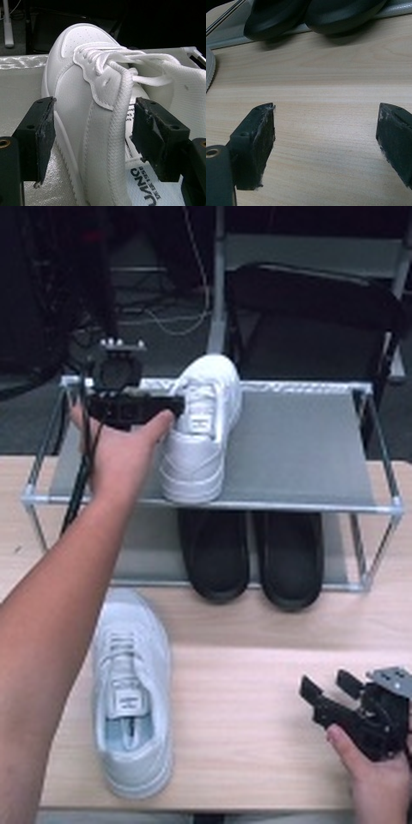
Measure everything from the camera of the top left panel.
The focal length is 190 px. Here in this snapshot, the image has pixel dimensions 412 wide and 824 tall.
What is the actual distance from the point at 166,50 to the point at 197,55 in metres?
0.065

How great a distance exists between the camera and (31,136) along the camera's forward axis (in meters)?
0.069

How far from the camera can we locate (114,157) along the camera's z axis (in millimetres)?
88

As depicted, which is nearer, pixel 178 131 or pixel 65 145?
pixel 178 131

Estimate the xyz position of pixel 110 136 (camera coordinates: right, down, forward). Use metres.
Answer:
(0.003, 0.015, 0.088)

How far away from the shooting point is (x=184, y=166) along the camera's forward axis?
7.6 cm

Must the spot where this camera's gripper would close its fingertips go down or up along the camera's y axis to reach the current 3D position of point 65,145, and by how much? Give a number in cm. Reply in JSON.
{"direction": "down", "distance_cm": 2.7}

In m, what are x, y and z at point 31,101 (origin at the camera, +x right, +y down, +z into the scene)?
(-0.079, -0.001, 0.198)

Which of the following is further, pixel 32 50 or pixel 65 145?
pixel 32 50

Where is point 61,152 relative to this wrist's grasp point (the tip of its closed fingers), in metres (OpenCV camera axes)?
(-0.033, 0.038, 0.053)

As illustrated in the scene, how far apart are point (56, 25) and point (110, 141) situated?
1116mm

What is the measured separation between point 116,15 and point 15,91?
803 millimetres

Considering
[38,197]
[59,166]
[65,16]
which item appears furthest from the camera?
[65,16]

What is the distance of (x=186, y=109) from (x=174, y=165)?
1.93 inches

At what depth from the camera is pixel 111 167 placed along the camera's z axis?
8.8 cm

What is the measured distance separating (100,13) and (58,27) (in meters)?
0.305

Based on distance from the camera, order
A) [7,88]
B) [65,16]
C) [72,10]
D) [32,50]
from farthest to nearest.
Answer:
[65,16], [32,50], [72,10], [7,88]

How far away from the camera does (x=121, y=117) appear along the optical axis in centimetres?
8.9

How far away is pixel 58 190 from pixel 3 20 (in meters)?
1.873

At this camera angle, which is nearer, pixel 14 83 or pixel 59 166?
pixel 59 166

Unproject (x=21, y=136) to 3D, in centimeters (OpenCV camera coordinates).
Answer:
(-3.2, 1.3, 7.0)

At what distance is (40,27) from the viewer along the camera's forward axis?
100.7 cm

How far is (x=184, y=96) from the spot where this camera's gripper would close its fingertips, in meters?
0.054

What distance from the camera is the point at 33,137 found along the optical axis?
6.9cm

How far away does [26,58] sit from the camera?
23.4cm

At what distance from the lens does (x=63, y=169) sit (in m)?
0.164

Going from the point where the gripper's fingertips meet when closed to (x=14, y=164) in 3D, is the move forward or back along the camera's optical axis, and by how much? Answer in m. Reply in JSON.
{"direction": "back", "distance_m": 0.058}
